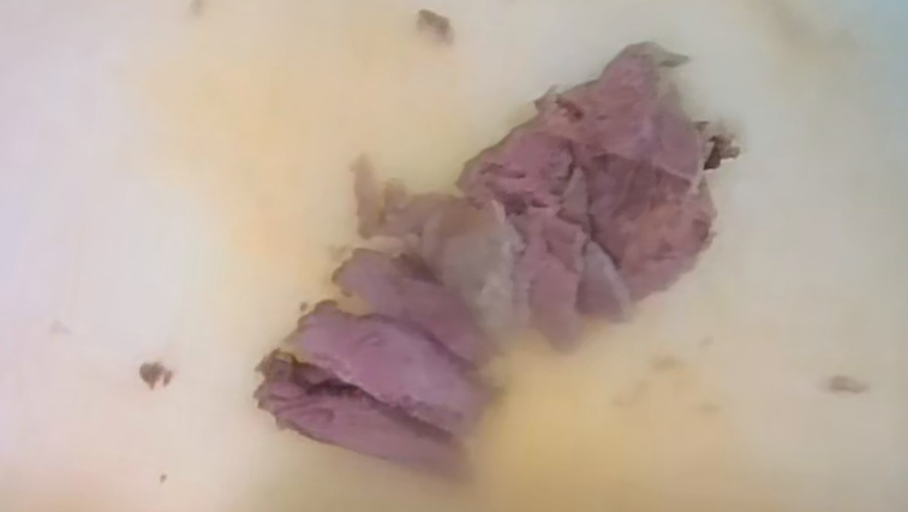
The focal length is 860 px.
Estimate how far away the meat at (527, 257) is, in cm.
21.2
